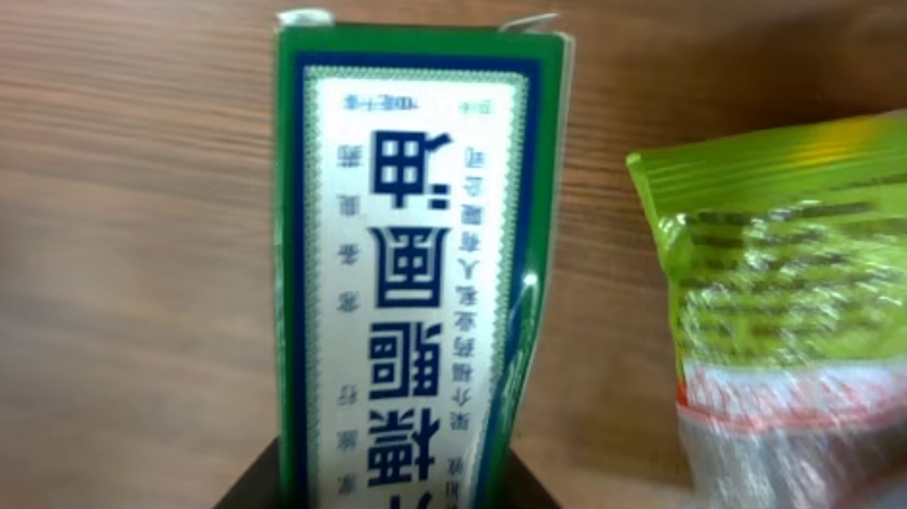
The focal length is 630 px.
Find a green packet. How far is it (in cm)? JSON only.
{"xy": [421, 108], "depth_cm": 6.1}
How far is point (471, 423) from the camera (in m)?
0.07
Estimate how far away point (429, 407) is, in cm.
6.9
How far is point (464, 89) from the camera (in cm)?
6.1
